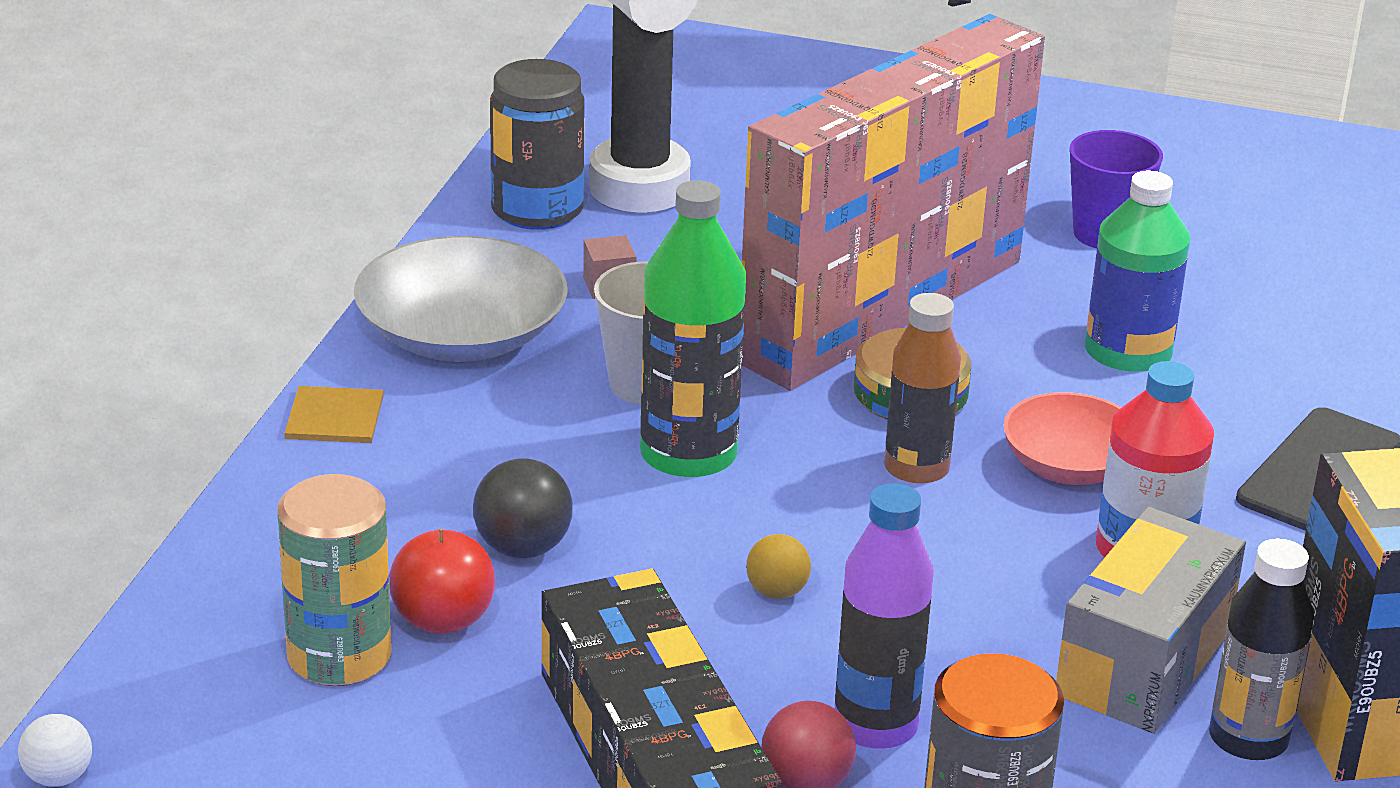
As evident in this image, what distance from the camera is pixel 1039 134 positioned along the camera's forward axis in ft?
7.718

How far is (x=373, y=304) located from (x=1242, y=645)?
73.8cm

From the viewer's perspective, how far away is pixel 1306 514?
187.0 cm

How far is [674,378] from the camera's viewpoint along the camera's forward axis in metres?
1.855

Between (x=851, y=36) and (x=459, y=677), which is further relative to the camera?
(x=851, y=36)

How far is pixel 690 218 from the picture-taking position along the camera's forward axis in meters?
1.809

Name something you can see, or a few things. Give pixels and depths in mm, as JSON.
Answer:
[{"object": "bowl", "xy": [1062, 436], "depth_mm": 1946}, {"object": "ball", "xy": [810, 745], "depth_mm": 1586}]

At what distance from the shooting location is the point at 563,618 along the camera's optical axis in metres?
1.649

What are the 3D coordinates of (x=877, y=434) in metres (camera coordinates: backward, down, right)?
(-1.950, 0.029, 0.128)

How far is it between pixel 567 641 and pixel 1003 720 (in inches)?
11.02

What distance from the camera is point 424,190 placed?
388.6cm

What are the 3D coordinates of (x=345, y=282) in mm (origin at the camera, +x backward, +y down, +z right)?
(-3663, -152, -482)

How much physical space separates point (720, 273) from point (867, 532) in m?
0.288

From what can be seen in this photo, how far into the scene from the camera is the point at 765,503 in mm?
1874

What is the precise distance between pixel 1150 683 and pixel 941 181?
0.510 meters

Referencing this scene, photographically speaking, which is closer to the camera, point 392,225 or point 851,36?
point 392,225

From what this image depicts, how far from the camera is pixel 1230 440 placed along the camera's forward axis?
6.427 feet

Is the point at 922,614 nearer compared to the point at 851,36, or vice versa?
the point at 922,614
